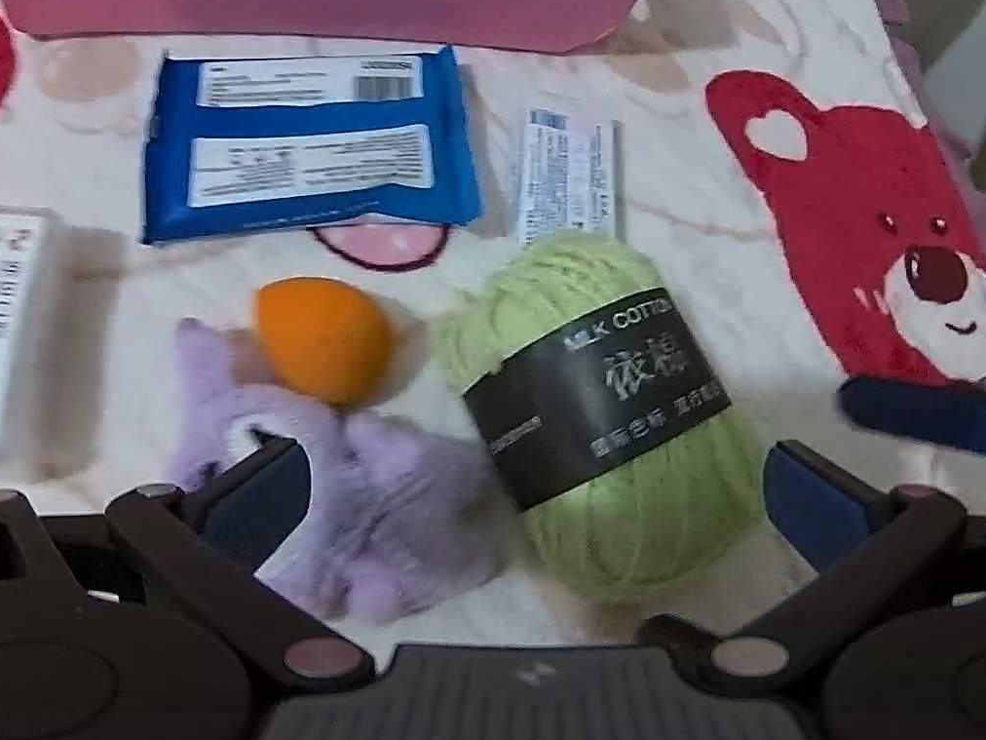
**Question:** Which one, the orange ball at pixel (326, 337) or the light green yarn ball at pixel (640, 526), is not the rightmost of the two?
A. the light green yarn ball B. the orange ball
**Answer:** B

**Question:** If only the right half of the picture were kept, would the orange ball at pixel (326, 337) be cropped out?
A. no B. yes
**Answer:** B

